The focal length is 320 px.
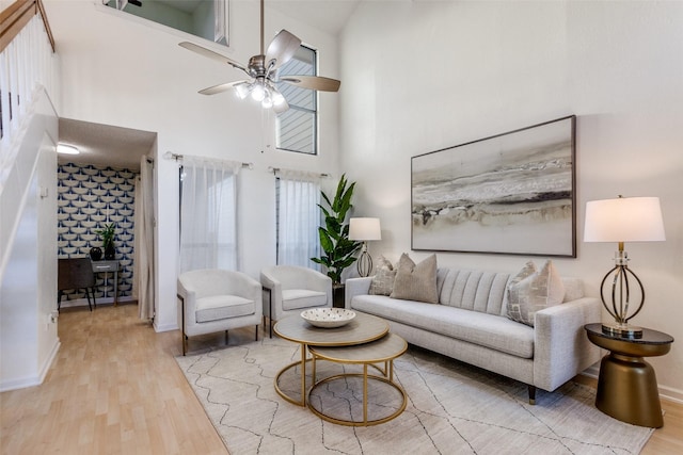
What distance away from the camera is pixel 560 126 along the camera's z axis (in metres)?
2.77

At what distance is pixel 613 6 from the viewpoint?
2490 mm

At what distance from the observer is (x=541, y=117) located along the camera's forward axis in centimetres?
293

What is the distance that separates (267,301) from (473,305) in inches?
91.4

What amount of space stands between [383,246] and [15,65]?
3951mm

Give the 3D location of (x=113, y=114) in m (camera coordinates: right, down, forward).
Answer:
(-2.61, -1.29, 3.66)

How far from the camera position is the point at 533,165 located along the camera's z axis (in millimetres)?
2949

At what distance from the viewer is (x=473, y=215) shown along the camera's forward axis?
3.44m

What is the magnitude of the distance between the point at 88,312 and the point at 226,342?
2929 millimetres

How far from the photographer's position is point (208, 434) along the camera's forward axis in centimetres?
190

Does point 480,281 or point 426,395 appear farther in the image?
point 480,281

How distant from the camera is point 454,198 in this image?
11.9 ft

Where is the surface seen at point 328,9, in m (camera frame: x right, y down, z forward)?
(-0.21, -3.49, 5.09)

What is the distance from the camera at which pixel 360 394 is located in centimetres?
234

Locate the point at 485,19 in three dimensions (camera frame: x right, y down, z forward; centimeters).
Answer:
(150, -217, 333)

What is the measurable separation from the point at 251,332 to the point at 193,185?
79.3 inches

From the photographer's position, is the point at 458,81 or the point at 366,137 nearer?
the point at 458,81

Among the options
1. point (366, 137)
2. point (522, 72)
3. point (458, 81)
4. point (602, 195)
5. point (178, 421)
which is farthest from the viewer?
point (366, 137)

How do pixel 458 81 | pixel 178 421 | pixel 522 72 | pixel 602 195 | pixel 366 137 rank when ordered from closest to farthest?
1. pixel 178 421
2. pixel 602 195
3. pixel 522 72
4. pixel 458 81
5. pixel 366 137

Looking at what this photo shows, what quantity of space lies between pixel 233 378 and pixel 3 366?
5.53 feet

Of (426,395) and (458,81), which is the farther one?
(458,81)

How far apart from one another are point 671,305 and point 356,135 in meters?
4.11

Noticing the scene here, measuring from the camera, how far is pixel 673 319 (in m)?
2.25
